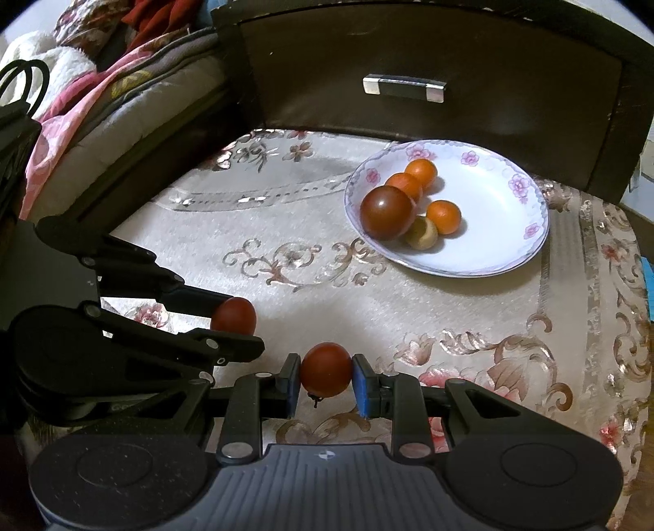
Of the large dark red-brown tomato at (386, 213) and the metal handle at (404, 88), which sits deeper in the scene?
the metal handle
How far is the round red cherry tomato at (327, 375) from me, looking through this camera, in inches?
5.1 in
Which sits in front relative to the camera, the point at (509, 134) or the point at (335, 353)?
the point at (335, 353)
Depth to the point at (476, 76), please. Measure in inches.
8.6 in
